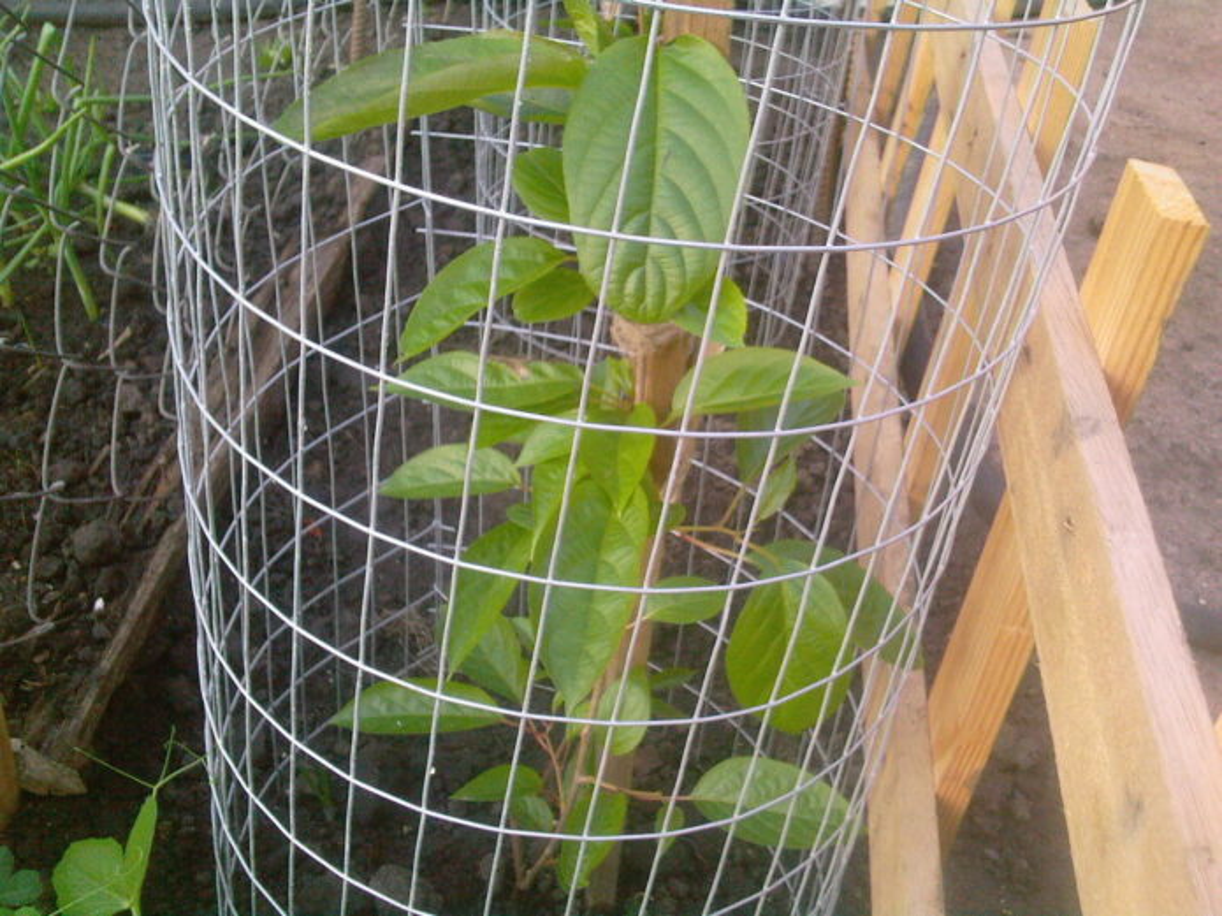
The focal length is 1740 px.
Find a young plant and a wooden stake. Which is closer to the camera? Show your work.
Young plant: pixel (607, 452), depth ≈ 94.6 cm
Wooden stake: pixel (658, 394), depth ≈ 104.2 cm
Comparison: 94.6 < 104.2
Answer: young plant
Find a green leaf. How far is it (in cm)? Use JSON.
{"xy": [431, 83], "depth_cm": 86.1}
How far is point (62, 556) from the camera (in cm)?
142.7
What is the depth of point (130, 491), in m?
1.509
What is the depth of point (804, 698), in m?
1.042
